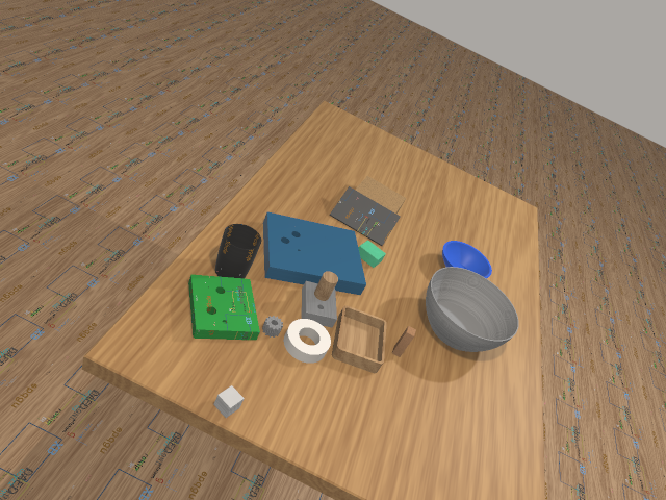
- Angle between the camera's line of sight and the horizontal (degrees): 37
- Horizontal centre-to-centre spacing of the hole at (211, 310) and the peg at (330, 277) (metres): 0.180
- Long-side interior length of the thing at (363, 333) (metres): 0.084
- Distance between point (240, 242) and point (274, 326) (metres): 0.150
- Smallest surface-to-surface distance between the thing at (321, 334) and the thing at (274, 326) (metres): 0.008
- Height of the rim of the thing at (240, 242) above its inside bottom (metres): 0.072
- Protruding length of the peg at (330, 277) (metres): 0.040
